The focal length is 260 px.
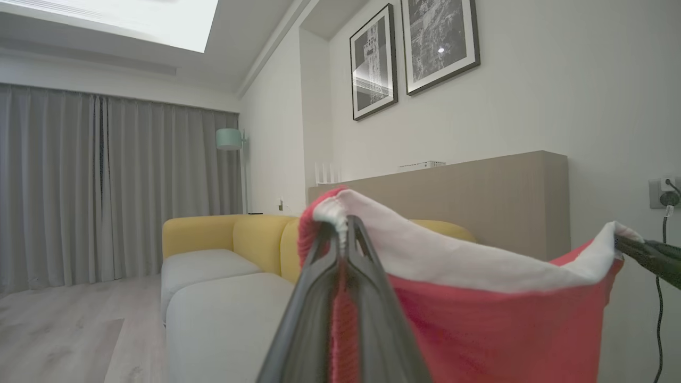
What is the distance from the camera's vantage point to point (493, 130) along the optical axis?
1.12m

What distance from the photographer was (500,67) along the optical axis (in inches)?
42.84

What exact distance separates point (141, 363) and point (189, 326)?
2.166 ft

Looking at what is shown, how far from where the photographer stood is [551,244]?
0.77 m

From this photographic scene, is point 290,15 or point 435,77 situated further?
point 290,15

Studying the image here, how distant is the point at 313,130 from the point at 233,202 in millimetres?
1958

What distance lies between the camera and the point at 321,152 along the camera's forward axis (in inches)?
80.66

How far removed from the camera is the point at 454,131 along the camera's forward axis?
1270 mm

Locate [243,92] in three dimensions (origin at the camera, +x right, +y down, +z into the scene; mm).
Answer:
(-1209, -1395, 3236)

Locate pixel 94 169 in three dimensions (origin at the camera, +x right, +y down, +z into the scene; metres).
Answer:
(-2.603, -0.362, 2.663)

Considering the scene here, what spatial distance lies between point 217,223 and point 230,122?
1.64 meters

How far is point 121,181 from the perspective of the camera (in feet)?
9.15

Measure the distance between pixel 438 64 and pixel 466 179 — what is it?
70.5 centimetres

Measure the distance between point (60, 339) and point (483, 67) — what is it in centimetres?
268.8

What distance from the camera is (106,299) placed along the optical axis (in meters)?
2.10

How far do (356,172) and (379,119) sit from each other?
402 mm

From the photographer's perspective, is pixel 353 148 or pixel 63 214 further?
pixel 63 214

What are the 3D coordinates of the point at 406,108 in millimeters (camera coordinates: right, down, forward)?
(381, -553, 1506)

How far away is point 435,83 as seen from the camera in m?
1.33

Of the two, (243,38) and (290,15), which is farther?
(243,38)

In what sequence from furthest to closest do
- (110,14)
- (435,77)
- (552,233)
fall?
(110,14) > (435,77) > (552,233)

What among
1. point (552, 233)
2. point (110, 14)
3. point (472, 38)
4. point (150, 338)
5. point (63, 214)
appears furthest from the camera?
point (63, 214)

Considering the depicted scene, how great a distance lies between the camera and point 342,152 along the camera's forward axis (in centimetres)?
202.8
